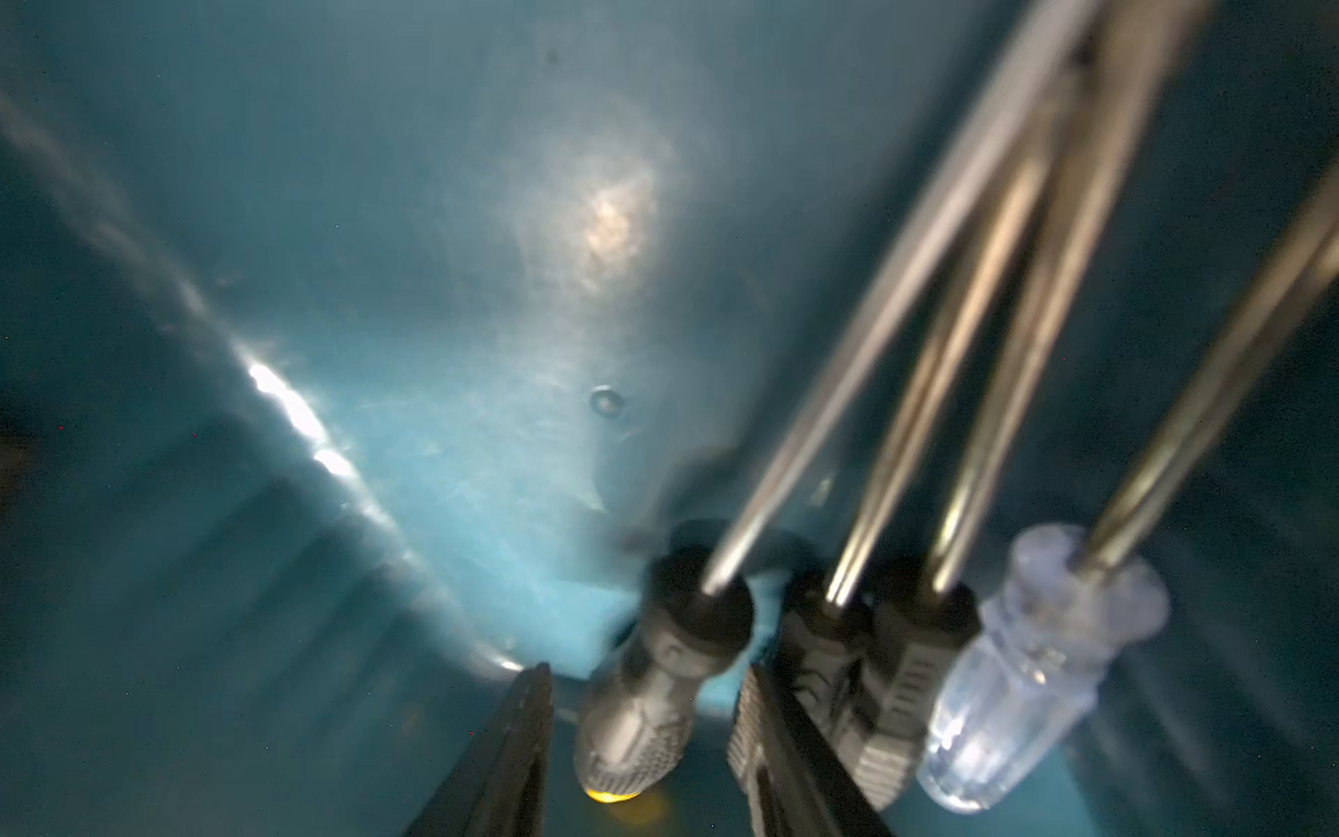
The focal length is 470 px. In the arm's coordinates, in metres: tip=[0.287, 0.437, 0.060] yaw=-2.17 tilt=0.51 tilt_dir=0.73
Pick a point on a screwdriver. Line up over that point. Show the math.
Screwdriver: at (651, 696)
Going straight down, the gripper lands at: (655, 691)
Gap right in the picture ≈ -0.001 m
Gap up in the picture ≈ -0.002 m
Picture right, in the arm's axes = (cos(yaw), sin(yaw)) = (cos(-2.17), sin(-2.17)) = (-0.564, -0.826)
Picture up, in the arm's axes = (-sin(yaw), cos(yaw)) = (0.826, -0.564)
Move = gap right * picture right + gap up * picture up = -0.001 * (-0.564, -0.826) + (-0.002) * (0.826, -0.564) = (-0.001, 0.002) m
Target = tip + move = (0.287, 0.437) + (-0.001, 0.002) = (0.286, 0.439) m
Length of the move = sqrt((-0.001)^2 + 0.002^2) = 0.002 m
Lined up before the move (within 0.02 m)? 0.002 < 0.02, so yes
